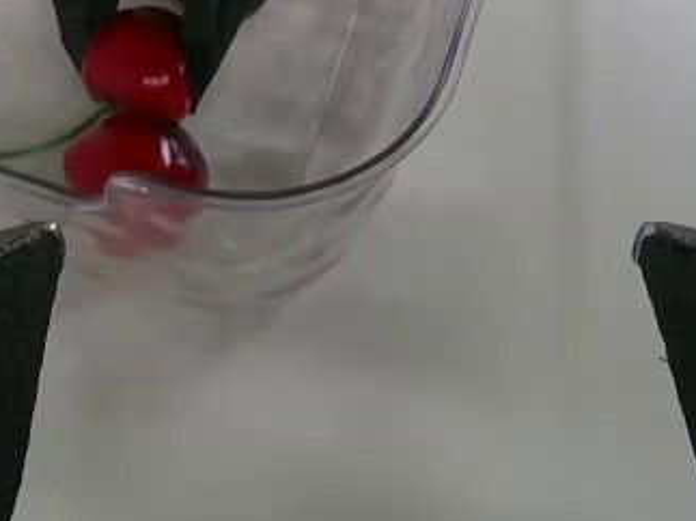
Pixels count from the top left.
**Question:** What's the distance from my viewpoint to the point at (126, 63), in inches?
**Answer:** 7.9in

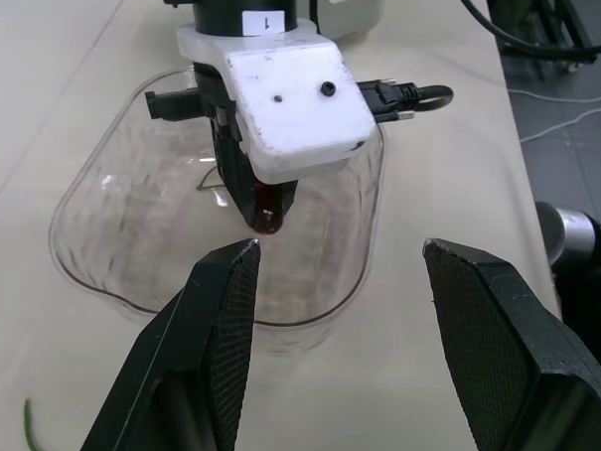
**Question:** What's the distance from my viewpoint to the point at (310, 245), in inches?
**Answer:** 10.2in

